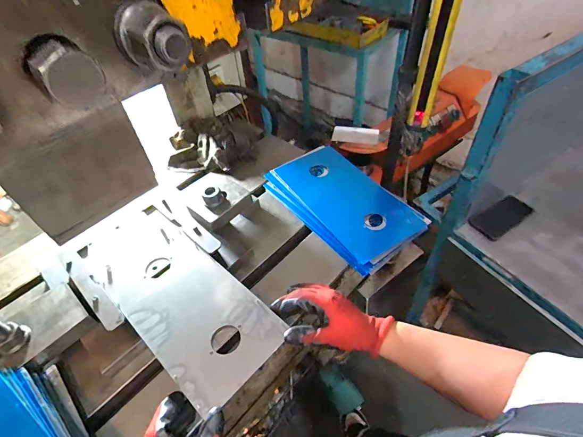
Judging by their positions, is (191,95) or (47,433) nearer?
(47,433)

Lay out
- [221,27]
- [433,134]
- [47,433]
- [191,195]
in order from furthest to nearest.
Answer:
[433,134]
[191,195]
[47,433]
[221,27]

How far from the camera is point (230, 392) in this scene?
39.6 centimetres

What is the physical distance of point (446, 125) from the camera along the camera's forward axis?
1.057m

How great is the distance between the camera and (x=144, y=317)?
0.464m

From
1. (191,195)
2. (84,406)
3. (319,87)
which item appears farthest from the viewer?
(319,87)

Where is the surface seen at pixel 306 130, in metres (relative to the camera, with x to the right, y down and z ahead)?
(0.111, -0.669, 2.503)

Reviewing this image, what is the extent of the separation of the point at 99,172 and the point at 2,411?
29.6 cm

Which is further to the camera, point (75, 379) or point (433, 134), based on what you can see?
point (433, 134)

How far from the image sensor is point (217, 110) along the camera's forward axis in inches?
41.60

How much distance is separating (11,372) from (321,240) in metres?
0.479

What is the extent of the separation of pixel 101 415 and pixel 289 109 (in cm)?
229.8

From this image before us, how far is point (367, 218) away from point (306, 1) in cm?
37.9

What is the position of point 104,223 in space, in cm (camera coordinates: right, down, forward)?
(-34.2, 0.9, 60.2)

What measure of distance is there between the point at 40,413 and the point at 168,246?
0.261 meters

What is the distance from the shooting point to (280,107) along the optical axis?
2513mm

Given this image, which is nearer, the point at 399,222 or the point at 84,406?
the point at 84,406

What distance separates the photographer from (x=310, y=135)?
2.488 m

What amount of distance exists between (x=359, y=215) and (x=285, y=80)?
1.974m

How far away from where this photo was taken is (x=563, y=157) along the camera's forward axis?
1.012 metres

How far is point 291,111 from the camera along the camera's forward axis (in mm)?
2462

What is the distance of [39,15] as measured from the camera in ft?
0.563

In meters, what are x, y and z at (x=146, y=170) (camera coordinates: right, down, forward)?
(-0.209, -0.069, 0.474)
